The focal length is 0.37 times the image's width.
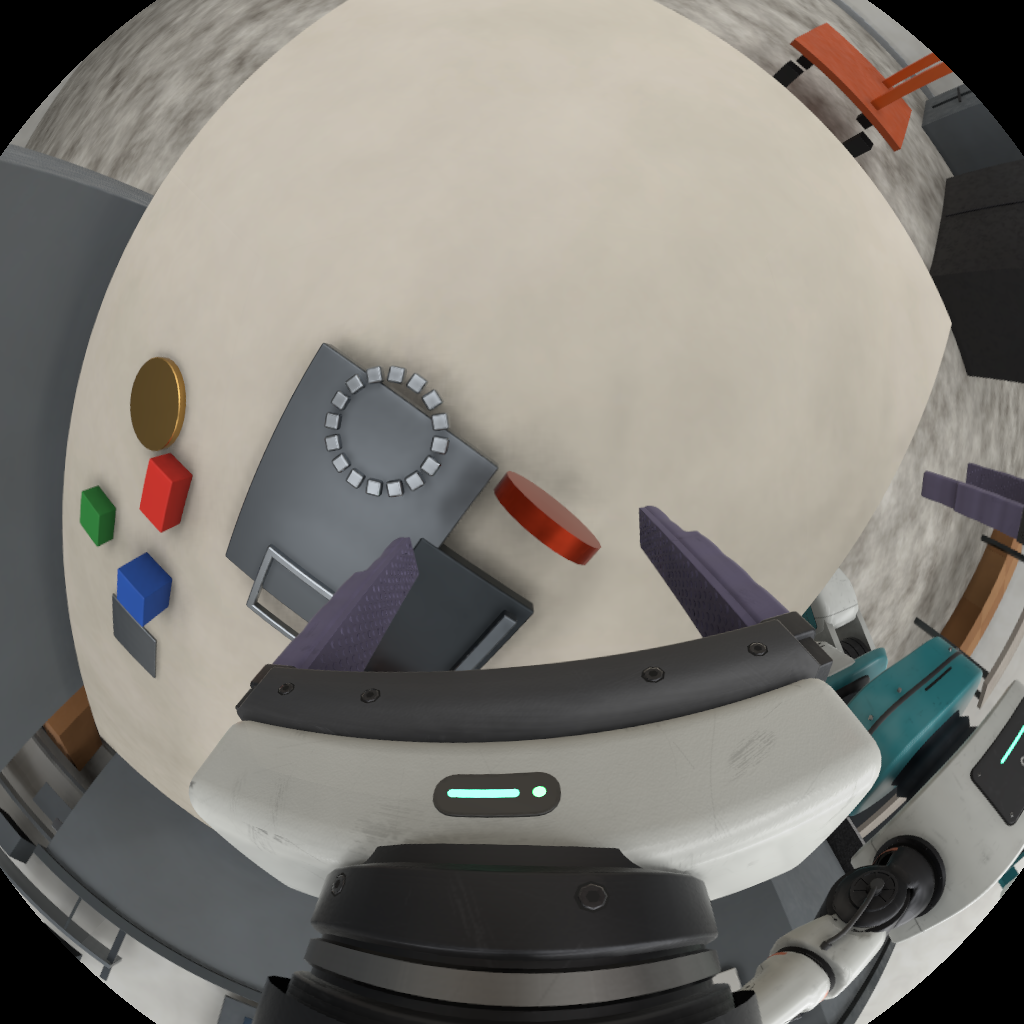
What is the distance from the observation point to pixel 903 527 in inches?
45.03

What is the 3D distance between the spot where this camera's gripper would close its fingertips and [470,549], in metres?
0.082

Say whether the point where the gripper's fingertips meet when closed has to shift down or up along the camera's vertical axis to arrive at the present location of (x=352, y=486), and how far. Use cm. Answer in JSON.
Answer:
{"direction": "up", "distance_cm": 3.4}

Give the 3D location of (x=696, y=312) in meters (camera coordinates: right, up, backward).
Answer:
(0.137, 0.148, -0.229)

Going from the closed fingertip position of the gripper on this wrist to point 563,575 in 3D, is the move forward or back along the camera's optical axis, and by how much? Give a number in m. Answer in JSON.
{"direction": "forward", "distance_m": 0.079}

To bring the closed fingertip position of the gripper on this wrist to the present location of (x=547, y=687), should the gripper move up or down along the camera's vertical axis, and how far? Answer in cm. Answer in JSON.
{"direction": "down", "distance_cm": 1.7}

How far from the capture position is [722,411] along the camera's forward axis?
0.251m

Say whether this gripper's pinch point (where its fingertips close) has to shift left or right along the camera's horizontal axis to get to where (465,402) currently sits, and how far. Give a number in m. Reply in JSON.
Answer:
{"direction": "left", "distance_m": 0.039}

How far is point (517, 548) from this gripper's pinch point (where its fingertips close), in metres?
0.073

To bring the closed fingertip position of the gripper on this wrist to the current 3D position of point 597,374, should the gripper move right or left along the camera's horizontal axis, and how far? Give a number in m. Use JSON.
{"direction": "right", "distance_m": 0.052}

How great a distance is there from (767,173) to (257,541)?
1.808 feet

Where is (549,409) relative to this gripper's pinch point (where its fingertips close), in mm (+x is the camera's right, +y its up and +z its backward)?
(18, 87, -43)

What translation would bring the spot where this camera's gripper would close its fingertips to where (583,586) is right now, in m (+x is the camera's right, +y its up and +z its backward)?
(0.049, -0.042, -0.083)

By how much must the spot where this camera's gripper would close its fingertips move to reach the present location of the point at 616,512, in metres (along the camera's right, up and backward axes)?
(0.070, 0.017, -0.065)

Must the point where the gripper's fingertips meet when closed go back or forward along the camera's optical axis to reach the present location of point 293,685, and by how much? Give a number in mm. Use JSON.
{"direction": "back", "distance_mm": 134}

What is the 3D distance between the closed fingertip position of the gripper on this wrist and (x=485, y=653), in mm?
113

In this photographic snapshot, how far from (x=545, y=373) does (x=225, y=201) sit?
0.341 meters

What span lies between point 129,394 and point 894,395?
31.75 inches

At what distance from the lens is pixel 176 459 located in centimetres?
24.8

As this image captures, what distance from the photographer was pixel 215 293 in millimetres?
210
